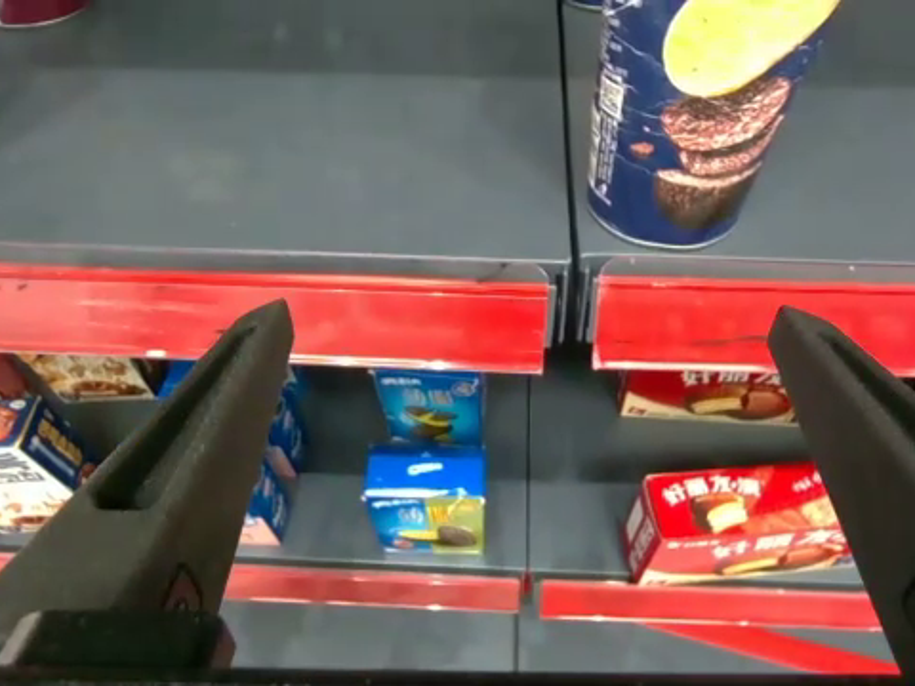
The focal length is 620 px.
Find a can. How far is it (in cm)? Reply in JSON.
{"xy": [704, 58], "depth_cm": 21.0}
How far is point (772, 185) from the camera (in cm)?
30.0
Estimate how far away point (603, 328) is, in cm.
28.2
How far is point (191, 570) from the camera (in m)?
0.080
